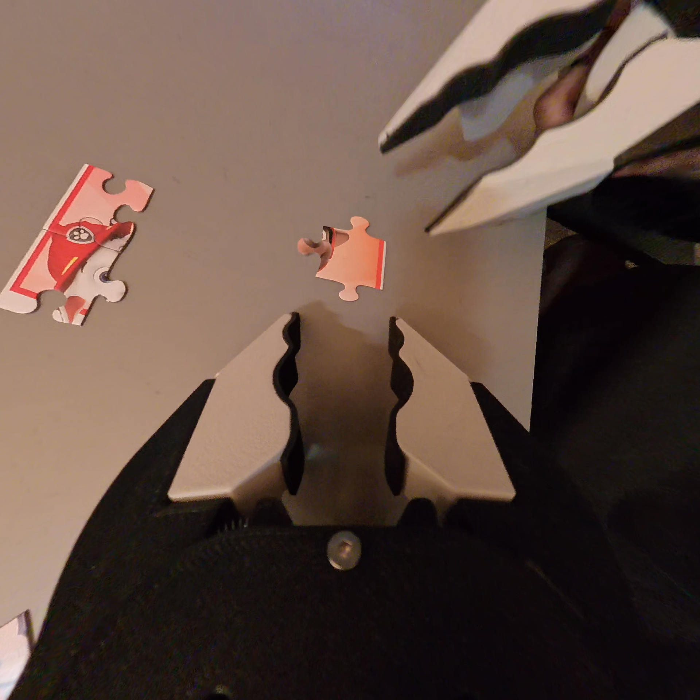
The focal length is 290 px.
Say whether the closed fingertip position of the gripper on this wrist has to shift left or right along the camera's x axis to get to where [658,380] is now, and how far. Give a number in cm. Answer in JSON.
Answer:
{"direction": "right", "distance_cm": 18.4}

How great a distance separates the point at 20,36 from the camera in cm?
15.7

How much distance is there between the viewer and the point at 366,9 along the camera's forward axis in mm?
223

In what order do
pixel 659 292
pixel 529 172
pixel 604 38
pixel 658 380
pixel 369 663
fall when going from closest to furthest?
pixel 369 663 → pixel 529 172 → pixel 604 38 → pixel 658 380 → pixel 659 292

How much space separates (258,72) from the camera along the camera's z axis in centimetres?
18.7

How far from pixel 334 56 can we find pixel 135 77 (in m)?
0.127

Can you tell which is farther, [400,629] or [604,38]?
[604,38]

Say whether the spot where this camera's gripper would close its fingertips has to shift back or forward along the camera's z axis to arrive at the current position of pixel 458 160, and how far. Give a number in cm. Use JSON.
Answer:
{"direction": "forward", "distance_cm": 5.6}

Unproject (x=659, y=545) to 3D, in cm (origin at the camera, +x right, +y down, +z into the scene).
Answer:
(16.4, 10.4, 15.5)

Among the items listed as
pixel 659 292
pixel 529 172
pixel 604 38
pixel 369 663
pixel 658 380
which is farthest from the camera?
pixel 659 292

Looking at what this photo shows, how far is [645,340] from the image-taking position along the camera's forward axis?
19.1 centimetres

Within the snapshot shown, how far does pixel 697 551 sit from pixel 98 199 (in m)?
0.346

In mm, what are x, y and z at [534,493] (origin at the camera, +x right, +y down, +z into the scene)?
(40, 31, 63)

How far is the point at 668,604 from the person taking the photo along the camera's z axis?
0.152 metres

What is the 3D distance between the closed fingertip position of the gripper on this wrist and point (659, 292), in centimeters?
22.9

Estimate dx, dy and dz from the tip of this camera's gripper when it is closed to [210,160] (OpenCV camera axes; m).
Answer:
(-0.079, -0.092, 0.013)

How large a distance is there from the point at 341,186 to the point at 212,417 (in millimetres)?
160

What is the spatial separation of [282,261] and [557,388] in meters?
0.201

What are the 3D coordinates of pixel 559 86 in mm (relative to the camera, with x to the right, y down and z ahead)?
(106, -134, 149)

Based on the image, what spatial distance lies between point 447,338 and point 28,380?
0.651ft

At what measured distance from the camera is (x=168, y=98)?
16.8 cm

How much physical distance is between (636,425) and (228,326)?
23.6cm

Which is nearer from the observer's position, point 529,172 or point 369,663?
point 369,663

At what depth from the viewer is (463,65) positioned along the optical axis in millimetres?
116

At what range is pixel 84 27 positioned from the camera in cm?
16.7

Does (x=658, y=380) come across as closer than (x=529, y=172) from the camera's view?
No

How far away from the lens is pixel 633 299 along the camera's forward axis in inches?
8.67
